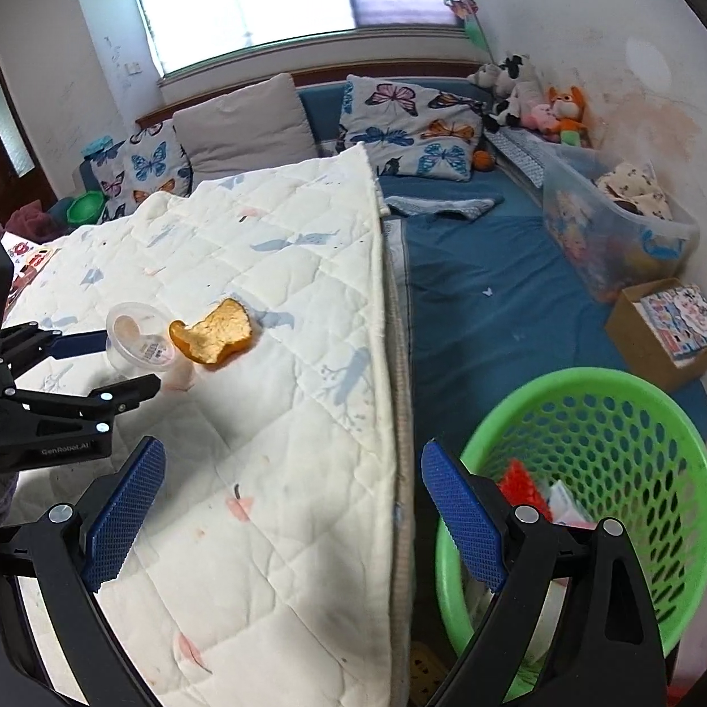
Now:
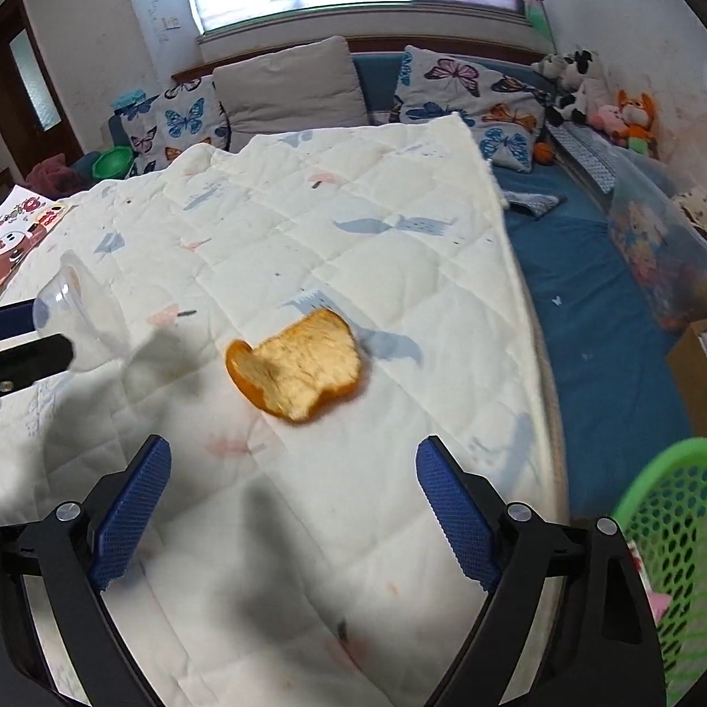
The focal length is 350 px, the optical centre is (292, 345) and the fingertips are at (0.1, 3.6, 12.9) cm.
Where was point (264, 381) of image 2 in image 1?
[192, 343]
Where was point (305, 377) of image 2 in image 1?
[220, 342]
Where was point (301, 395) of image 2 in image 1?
[214, 349]
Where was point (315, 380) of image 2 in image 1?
[223, 342]
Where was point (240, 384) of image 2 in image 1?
[176, 342]
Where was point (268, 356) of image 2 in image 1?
[197, 332]
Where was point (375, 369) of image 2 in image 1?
[264, 334]
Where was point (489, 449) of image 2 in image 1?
[333, 370]
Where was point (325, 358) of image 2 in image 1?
[232, 330]
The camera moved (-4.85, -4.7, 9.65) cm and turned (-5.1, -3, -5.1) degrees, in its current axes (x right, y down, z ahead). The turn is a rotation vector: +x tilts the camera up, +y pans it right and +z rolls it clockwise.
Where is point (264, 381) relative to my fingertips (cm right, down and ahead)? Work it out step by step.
Match in image 1: (192, 343)
Lens distortion: small
Without the rotation = (192, 343) rotated by (5.1, 3, 5.1) degrees = (213, 304)
Disparity in y = 304 - 381 = -77 px
Pixels from centre = 304 - 345 = -41 px
Depth = (focal length * move down - pixels from centre * move ahead) / disparity = (350 * (-4.7) - (-41) * 9.65) / (-77) = (-1645 - (-395.65)) / (-77) = -1249.35 / (-77) = 16.2 cm
Right of the camera = (x - centre x) * depth / focal length = (264 - 292) * 16.2 / 350 = -1.3 cm
Down from the camera = (y - centre y) * depth / focal length = (381 - 345) * 16.2 / 350 = 1.7 cm
From the fingertips = (right, down, depth) - fingertips = (-1.3, 1.7, 16.2) - (0.1, 3.6, 12.9) = (-1.4, -1.9, 3.3) cm
Between the fingers? no
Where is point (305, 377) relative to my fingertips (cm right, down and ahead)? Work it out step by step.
Match in image 1: (220, 342)
Lens distortion: small
Without the rotation = (220, 342) rotated by (5.1, 3, 5.1) degrees = (240, 305)
Disparity in y = 305 - 377 = -72 px
Pixels from centre = 305 - 345 = -40 px
Depth = (focal length * move down - pixels from centre * move ahead) / disparity = (350 * (-4.7) - (-40) * 9.65) / (-72) = (-1645 - (-386)) / (-72) = -1259 / (-72) = 17.5 cm
Right of the camera = (x - centre x) * depth / focal length = (305 - 292) * 17.5 / 350 = 0.7 cm
Down from the camera = (y - centre y) * depth / focal length = (377 - 345) * 17.5 / 350 = 1.6 cm
From the fingertips = (right, down, depth) - fingertips = (0.7, 1.6, 17.5) - (0.1, 3.6, 12.9) = (0.6, -2.0, 4.6) cm
Between the fingers? no
